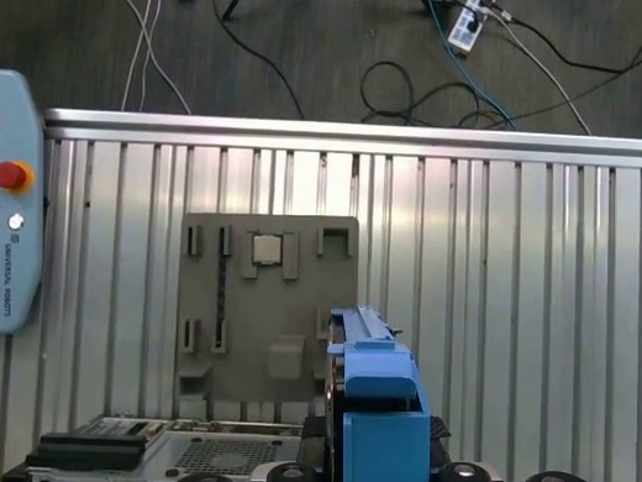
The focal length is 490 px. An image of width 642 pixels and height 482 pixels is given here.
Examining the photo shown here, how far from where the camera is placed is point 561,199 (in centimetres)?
59.1

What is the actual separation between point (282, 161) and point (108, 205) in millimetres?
214

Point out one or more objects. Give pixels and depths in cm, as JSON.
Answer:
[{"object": "tray", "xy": [305, 295], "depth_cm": 57.2}, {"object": "power strip", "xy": [471, 16], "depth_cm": 145.3}]

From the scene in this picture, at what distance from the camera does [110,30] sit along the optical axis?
4.842 feet

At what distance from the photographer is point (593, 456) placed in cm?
56.9

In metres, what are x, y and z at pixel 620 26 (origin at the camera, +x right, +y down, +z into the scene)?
(0.919, -0.658, 1.470)

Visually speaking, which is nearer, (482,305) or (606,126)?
(482,305)

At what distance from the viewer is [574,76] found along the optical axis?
1.461m

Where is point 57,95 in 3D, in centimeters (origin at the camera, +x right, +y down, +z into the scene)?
(-77.6, -42.8, 146.7)

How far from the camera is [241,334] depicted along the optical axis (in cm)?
57.0

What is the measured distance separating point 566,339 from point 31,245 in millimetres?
628

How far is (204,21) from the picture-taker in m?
1.472

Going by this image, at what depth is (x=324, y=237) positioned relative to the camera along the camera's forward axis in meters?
0.577

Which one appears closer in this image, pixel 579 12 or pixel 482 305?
pixel 482 305

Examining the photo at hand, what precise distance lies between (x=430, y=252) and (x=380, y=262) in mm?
61

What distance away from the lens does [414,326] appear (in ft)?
1.906

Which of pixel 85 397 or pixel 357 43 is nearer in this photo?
pixel 85 397

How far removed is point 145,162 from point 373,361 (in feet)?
1.758
